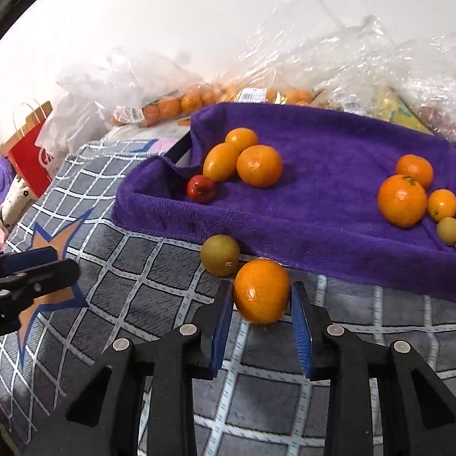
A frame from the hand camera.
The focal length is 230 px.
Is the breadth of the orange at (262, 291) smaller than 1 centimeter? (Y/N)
N

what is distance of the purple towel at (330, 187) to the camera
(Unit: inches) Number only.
7.8

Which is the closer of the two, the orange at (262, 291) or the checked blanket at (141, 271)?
orange

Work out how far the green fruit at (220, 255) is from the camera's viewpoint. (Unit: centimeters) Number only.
13.8

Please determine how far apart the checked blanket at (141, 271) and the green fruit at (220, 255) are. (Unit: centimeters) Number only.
7.0

